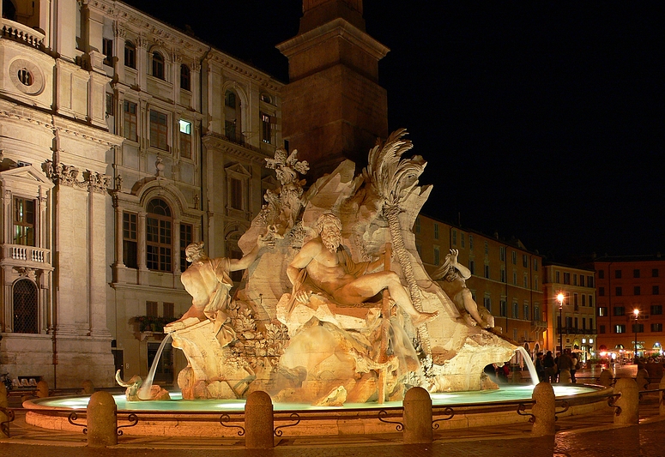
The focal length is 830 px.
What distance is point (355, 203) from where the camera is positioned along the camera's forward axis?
14.6 m

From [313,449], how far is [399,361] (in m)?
4.07

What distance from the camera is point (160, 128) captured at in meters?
40.8

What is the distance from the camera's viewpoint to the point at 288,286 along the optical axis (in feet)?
49.9

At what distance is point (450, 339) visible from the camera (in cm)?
1498

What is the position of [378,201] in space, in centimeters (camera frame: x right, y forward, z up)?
(82, 1462, 47)

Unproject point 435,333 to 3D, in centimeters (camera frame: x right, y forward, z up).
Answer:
(186, 1494, -190)

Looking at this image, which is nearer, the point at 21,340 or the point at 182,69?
the point at 21,340

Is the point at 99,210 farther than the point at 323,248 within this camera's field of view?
Yes

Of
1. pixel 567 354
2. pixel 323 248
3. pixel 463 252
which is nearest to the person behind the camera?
pixel 323 248

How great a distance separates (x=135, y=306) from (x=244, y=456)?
3037 centimetres

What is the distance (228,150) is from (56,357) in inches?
612

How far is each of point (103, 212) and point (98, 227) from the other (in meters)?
0.81

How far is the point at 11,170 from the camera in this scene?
1261 inches

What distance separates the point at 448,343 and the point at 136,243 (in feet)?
86.0

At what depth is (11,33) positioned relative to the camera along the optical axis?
109ft

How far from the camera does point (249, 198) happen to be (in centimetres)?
4503

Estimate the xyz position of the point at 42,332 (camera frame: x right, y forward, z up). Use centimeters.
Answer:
(-1150, 3281, -412)

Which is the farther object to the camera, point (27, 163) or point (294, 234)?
point (27, 163)

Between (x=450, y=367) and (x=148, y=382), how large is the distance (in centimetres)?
571

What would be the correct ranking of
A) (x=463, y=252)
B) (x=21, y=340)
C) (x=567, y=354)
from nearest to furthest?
(x=567, y=354), (x=21, y=340), (x=463, y=252)

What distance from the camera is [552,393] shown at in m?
10.2

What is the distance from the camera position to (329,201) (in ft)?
47.5
